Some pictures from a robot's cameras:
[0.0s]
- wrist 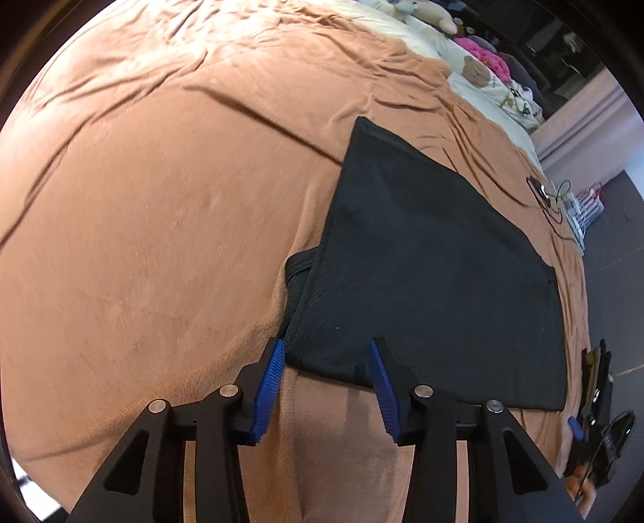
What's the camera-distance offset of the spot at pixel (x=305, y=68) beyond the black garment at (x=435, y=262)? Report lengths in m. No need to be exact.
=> 0.09
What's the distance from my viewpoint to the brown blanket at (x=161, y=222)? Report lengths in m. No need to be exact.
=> 0.13
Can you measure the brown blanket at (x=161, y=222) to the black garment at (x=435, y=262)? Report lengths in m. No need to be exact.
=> 0.22
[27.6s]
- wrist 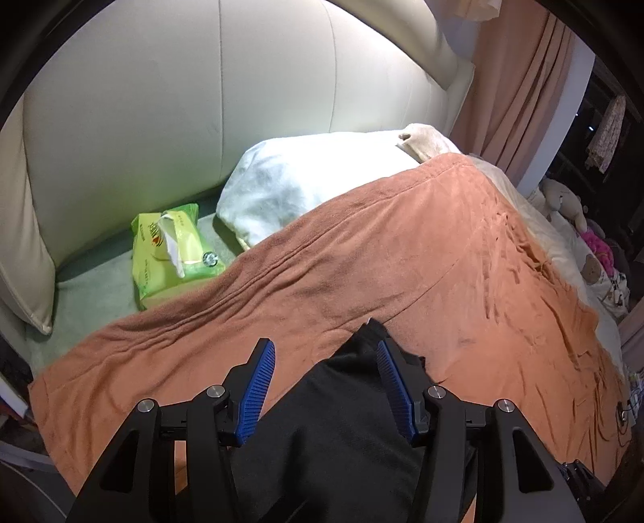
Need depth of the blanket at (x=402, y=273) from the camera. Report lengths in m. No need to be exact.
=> 0.25
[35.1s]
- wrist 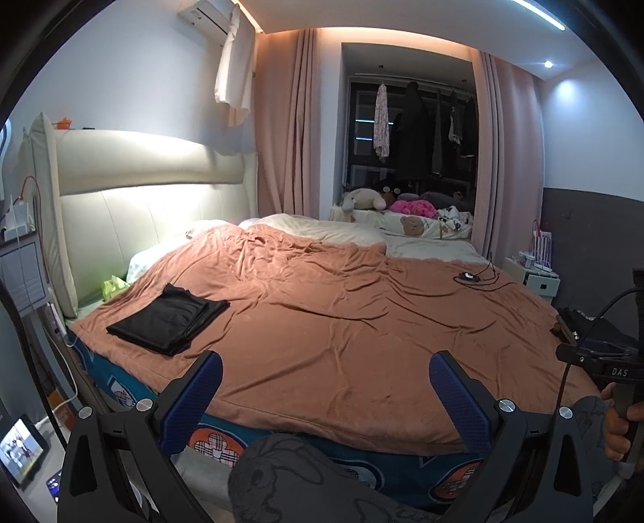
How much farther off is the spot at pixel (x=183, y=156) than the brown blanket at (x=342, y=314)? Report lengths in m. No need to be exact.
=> 0.35
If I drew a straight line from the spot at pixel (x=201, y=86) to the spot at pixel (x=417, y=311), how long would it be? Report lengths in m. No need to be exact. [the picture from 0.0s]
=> 0.32
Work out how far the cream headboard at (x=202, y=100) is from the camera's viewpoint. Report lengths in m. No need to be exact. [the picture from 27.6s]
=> 0.20
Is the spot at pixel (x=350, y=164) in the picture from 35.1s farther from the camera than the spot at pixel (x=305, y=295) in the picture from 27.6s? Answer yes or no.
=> Yes
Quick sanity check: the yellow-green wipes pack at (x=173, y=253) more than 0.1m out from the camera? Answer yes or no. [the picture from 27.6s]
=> Yes
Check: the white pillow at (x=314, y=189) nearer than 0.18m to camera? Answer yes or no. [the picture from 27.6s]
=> No
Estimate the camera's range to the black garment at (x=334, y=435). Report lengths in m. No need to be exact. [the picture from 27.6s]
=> 0.18
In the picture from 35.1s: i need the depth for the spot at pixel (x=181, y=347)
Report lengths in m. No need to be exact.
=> 0.46
